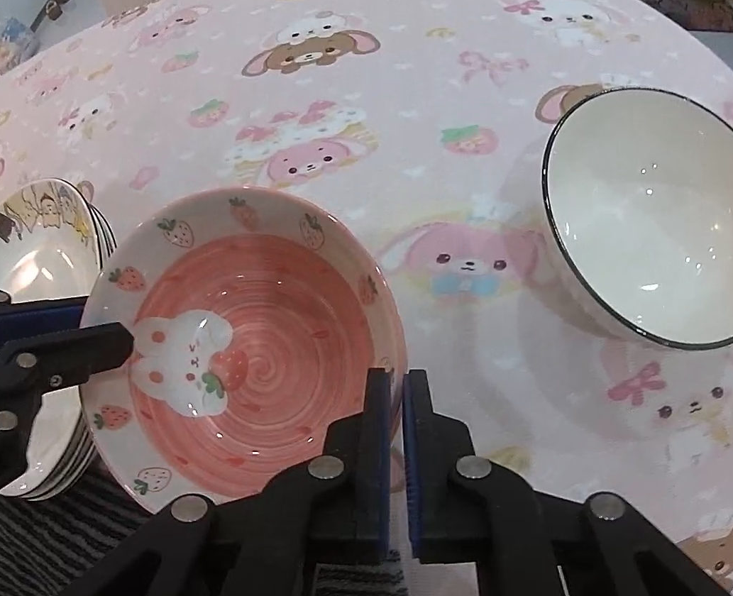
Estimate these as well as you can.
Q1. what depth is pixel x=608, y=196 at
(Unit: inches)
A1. 7.5

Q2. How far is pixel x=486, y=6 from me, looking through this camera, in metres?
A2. 0.255

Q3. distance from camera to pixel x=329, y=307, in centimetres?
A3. 15.0

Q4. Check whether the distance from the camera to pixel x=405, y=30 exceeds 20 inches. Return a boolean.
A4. false

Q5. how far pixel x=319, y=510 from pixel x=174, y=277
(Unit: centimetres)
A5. 11.2

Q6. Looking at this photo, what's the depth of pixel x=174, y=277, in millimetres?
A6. 154

